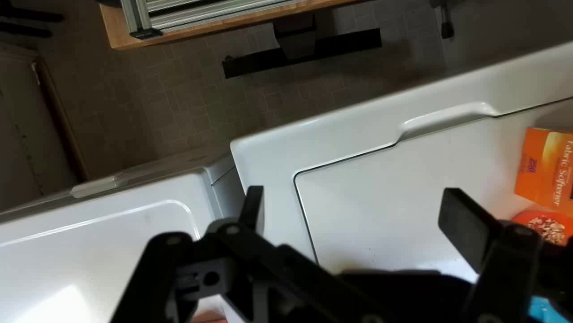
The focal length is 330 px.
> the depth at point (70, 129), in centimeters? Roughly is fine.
Looking through the camera, point (70, 129) is about 155 cm away.
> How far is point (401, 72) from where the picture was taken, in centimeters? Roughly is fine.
Point (401, 72) lies at roughly 138 cm from the camera.
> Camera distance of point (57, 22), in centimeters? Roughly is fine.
The distance from the camera to point (57, 22) is 147 cm.
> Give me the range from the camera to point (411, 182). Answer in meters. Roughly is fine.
The range from the camera to point (411, 182) is 0.53 m.
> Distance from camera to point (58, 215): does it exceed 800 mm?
No.
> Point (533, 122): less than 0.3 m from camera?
No.
